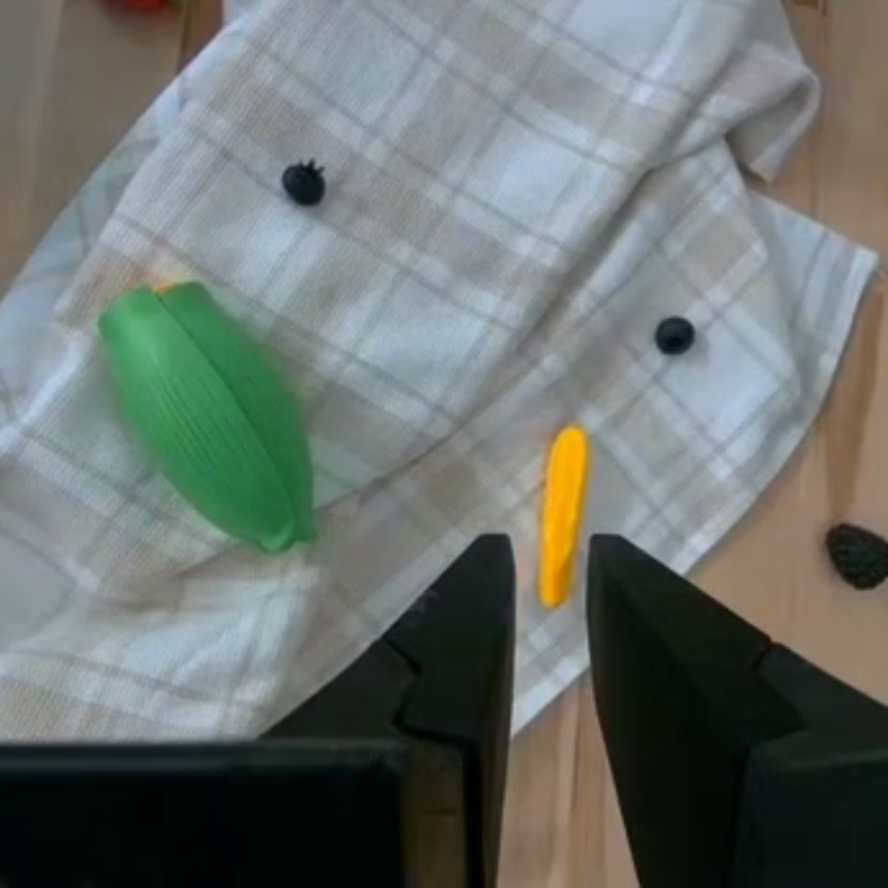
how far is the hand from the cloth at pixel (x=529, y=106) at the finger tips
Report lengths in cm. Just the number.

25.6

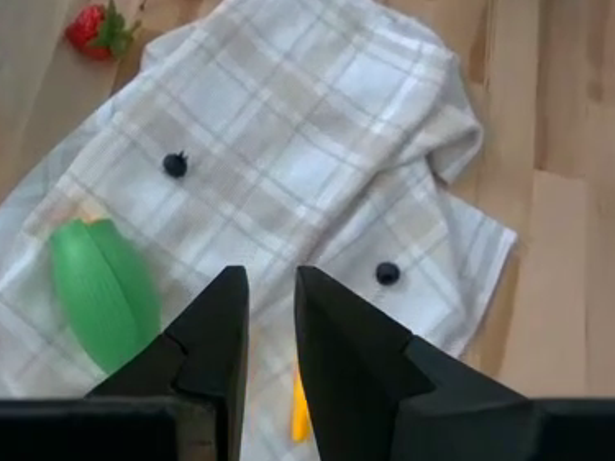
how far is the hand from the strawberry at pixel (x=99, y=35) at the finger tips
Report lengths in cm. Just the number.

27.6

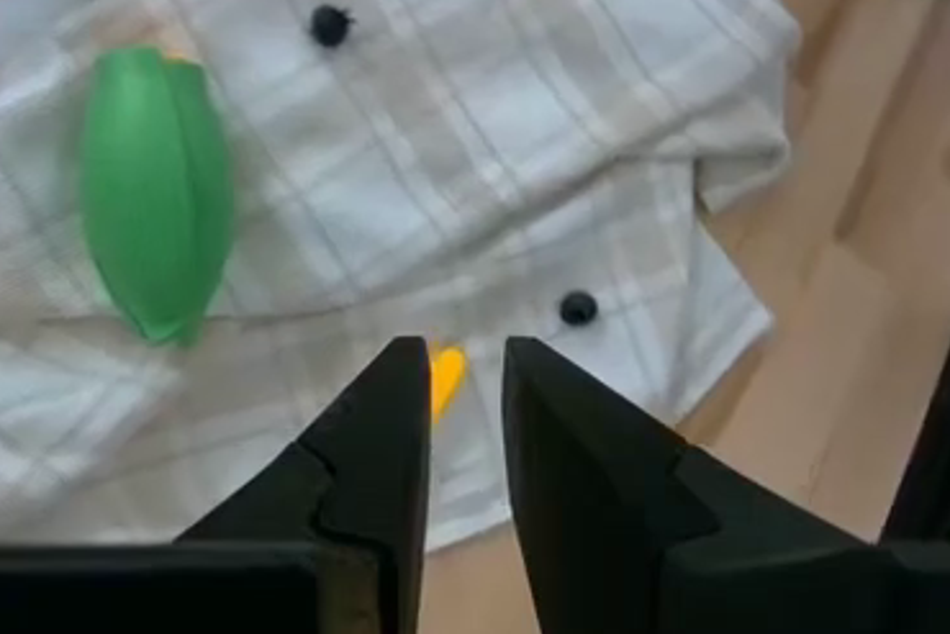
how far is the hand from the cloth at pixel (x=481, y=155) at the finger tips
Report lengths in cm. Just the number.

22.3

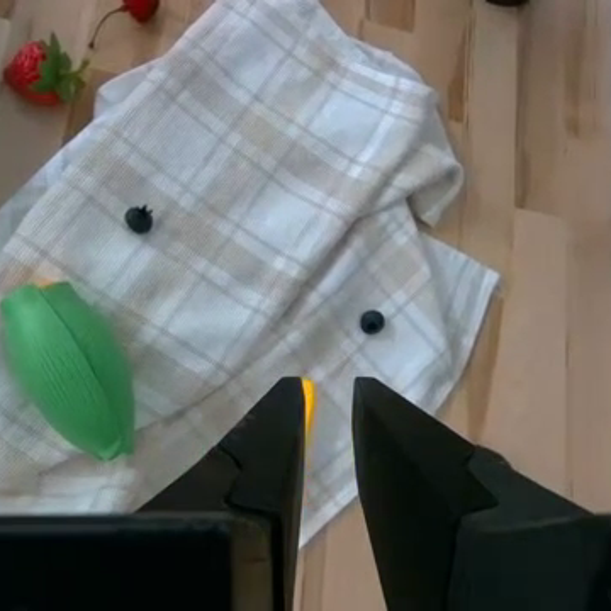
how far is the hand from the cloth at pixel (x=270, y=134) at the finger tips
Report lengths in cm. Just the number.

26.5

